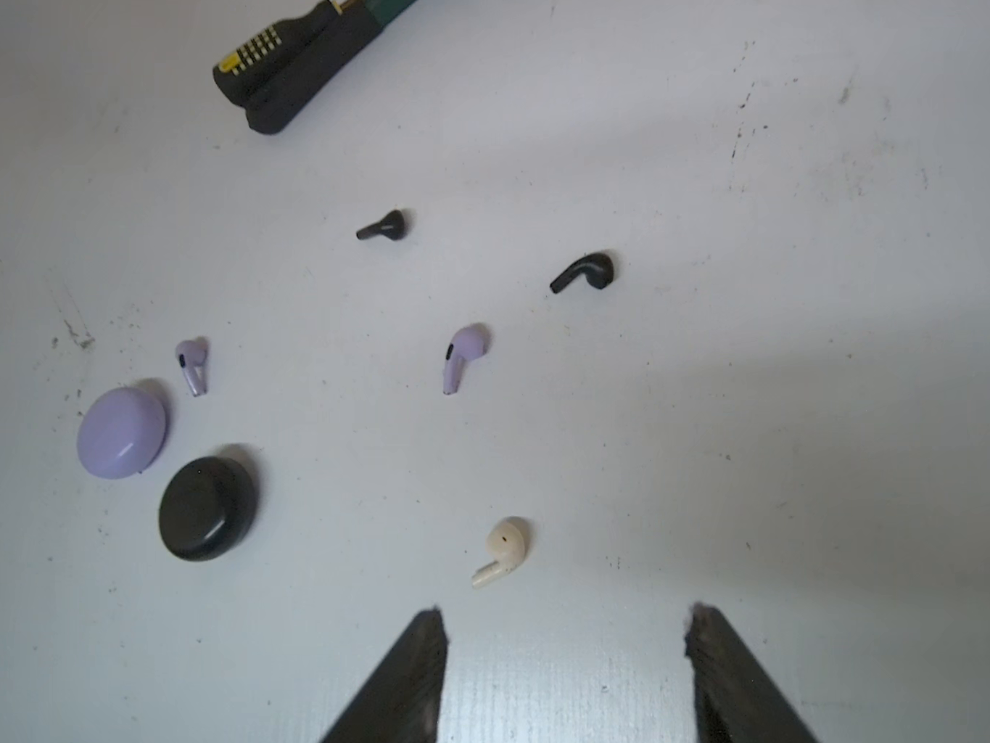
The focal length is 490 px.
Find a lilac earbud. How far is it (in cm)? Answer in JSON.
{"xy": [469, 342], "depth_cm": 24.2}
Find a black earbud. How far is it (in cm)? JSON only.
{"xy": [595, 266], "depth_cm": 23.5}
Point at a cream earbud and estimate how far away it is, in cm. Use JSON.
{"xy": [502, 541], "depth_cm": 22.0}
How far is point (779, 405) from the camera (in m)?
0.208
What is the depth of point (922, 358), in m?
0.200
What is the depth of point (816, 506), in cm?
19.6
